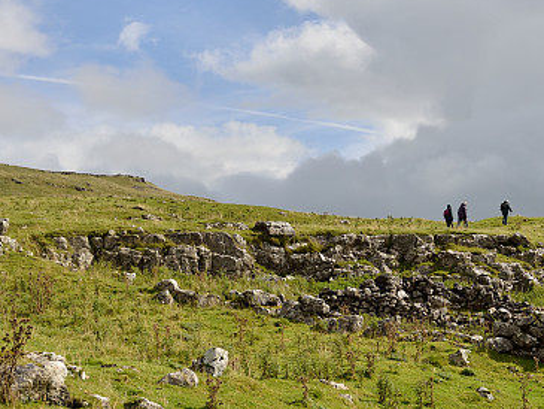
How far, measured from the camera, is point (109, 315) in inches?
1258

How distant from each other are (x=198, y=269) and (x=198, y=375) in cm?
2166

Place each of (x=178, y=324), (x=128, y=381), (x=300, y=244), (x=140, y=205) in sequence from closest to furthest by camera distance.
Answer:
(x=128, y=381), (x=178, y=324), (x=300, y=244), (x=140, y=205)

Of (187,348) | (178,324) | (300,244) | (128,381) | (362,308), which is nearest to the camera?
(128,381)

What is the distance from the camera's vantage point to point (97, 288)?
35.8 metres

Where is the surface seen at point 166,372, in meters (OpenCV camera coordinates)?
(-3.44, 5.59, 20.47)

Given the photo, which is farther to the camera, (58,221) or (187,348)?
(58,221)

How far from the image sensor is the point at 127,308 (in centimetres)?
3370

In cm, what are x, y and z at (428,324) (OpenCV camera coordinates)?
(986, 754, 3667)

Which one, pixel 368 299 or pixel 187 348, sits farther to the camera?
pixel 368 299

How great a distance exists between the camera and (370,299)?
38972mm

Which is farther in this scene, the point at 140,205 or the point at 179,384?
the point at 140,205

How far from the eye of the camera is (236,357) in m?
24.8

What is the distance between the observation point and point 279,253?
4451cm

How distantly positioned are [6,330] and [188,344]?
731cm

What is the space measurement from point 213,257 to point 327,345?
583 inches

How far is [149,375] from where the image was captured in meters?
19.8

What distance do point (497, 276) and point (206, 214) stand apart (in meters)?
25.6

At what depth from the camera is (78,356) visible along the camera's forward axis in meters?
21.4

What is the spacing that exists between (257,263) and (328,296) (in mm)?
7152

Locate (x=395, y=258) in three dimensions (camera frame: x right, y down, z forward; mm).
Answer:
(9547, 4192, 44930)

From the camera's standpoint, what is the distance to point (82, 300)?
3372cm

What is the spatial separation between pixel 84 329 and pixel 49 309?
12.7ft
